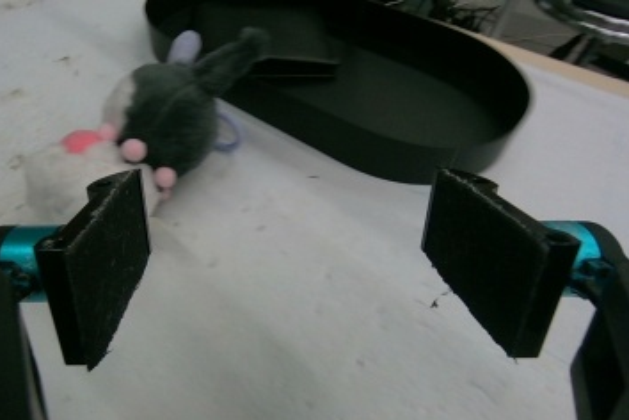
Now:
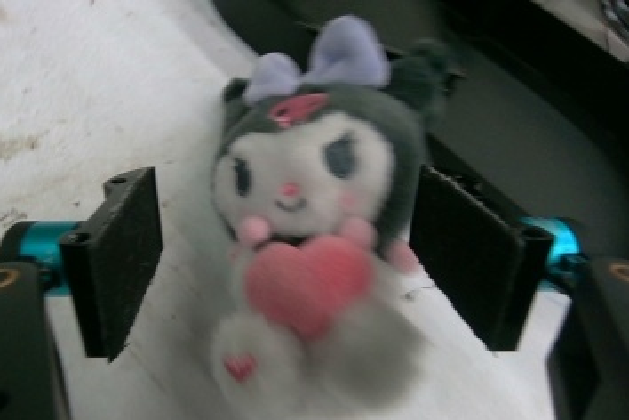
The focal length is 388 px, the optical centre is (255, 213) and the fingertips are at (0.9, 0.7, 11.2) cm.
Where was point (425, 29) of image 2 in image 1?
[310, 39]
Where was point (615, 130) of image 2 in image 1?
[471, 76]
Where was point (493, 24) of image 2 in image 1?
[364, 27]
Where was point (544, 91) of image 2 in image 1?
[415, 63]
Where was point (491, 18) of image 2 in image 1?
[362, 24]
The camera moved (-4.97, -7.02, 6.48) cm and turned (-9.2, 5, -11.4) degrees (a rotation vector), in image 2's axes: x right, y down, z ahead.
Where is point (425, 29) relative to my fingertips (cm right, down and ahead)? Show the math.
In image 1: (310, 39)
Lens distortion: small
With the camera's turn undone = (310, 39) rotated by (9.2, -5, 11.4) degrees = (321, -26)
Shift in x = 321 - 425 = -104 px
Pixels from centre = 321 - 255 = 66 px
Depth = (focal length * move right - pixels from centre * move ahead) / shift = (388 * (-4.97) - 66 * 6.48) / (-104) = (-1928.36 - 427.68) / (-104) = -2356.04 / (-104) = 22.7 cm
Right of the camera ≈ 10.1 cm
Down from the camera ≈ -10.9 cm
From the fingertips = (right, down, depth) - fingertips = (10.1, -10.9, 22.7) - (0.9, 0.7, 11.2) = (9.2, -11.6, 11.5) cm
Would closing now pinch that exact spot? no
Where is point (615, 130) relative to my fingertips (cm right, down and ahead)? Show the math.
In image 1: (471, 76)
Lens distortion: small
With the camera's turn undone = (471, 76) rotated by (9.2, -5, 11.4) degrees = (469, 54)
Shift in x = 469 - 615 = -146 px
Pixels from centre = 469 - 255 = 214 px
Depth = (focal length * move right - pixels from centre * move ahead) / shift = (388 * (-4.97) - 214 * 6.48) / (-146) = (-1928.36 - 1386.72) / (-146) = -3315.08 / (-146) = 22.7 cm
Right of the camera ≈ 21.3 cm
Down from the camera ≈ -4.9 cm
From the fingertips = (right, down, depth) - fingertips = (21.3, -4.9, 22.7) - (0.9, 0.7, 11.2) = (20.4, -5.6, 11.5) cm
Would closing now pinch that exact spot? no
